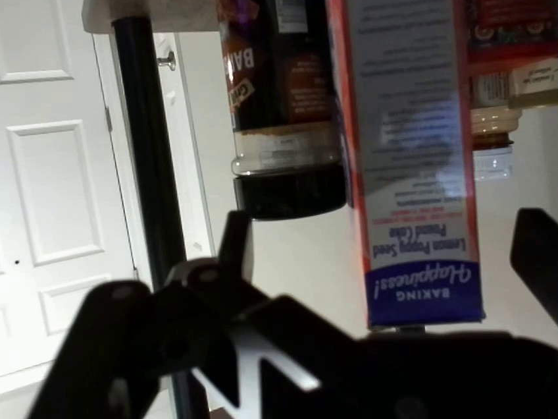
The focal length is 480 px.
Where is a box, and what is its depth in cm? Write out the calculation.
Pixel: (397, 27)
Endpoints: (344, 137), (469, 126)
Span in pixels = √((469 - 344)² + (137 - 126)²) = 125 px
Actual span ≈ 3.9 cm
Depth = focal length × actual span / span in pixels = 480 × 3.9 / 125 = 15.0 cm
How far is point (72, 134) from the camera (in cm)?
212.3
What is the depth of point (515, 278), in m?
0.55
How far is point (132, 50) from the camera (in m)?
0.36
